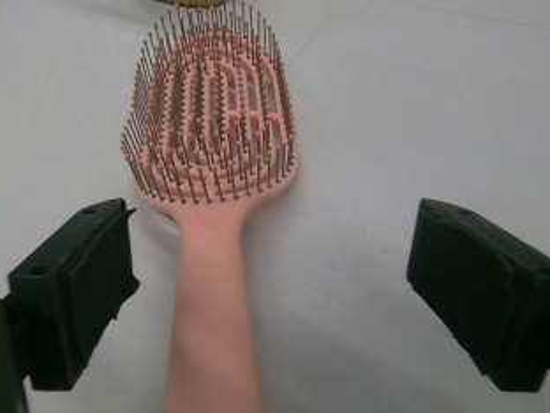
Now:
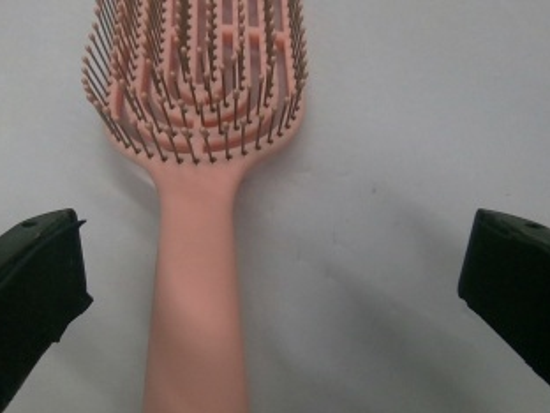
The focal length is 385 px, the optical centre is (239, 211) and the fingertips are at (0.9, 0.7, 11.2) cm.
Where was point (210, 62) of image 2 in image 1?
[220, 136]
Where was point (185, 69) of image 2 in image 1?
[200, 141]
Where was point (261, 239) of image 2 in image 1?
[269, 270]
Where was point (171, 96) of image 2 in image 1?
[190, 160]
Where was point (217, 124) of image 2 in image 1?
[226, 176]
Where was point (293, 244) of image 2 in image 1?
[296, 273]
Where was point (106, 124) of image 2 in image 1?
[137, 180]
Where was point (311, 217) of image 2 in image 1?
[311, 251]
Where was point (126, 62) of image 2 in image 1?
[154, 136]
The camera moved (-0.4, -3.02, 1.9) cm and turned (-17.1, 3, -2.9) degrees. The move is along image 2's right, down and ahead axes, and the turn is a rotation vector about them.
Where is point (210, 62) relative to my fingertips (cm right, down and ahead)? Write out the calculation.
Match in image 1: (220, 136)
Lens distortion: small
Without the rotation = (220, 136) rotated by (17.1, -3, 2.9) degrees = (204, 3)
Parallax in y = 3 - 62 = -59 px
Pixels from centre = 3 - 211 = -208 px
Depth = (focal length · move down - pixels from centre · move ahead) / parallax = (385 · (-3.02) - (-208) · 1.9) / (-59) = (-1162.7 - (-395.2)) / (-59) = -767.5 / (-59) = 13.0 cm
Right of the camera = (x - centre x) · depth / focal length = (210 - 239) · 13.0 / 385 = -1.0 cm
Down from the camera = (y - centre y) · depth / focal length = (62 - 211) · 13.0 / 385 = -5.0 cm
From the fingertips = (right, down, depth) - fingertips = (-1.0, -5.0, 13.0) - (0.9, 0.7, 11.2) = (-1.9, -5.7, 1.8) cm
Is that point where the fingertips would close? no
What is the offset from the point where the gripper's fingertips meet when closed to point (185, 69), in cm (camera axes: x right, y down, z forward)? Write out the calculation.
Match in image 1: (200, 141)
Lens distortion: small
Without the rotation = (200, 141) rotated by (17.1, -3, 2.9) degrees = (181, 8)
Parallax in y = 8 - 69 = -61 px
Pixels from centre = 8 - 211 = -203 px
Depth = (focal length · move down - pixels from centre · move ahead) / parallax = (385 · (-3.02) - (-203) · 1.9) / (-61) = (-1162.7 - (-385.7)) / (-61) = -777 / (-61) = 12.7 cm
Right of the camera = (x - centre x) · depth / focal length = (185 - 239) · 12.7 / 385 = -1.8 cm
Down from the camera = (y - centre y) · depth / focal length = (69 - 211) · 12.7 / 385 = -4.7 cm
From the fingertips = (right, down, depth) - fingertips = (-1.8, -4.7, 12.7) - (0.9, 0.7, 11.2) = (-2.7, -5.4, 1.5) cm
Is that point where the fingertips would close? no
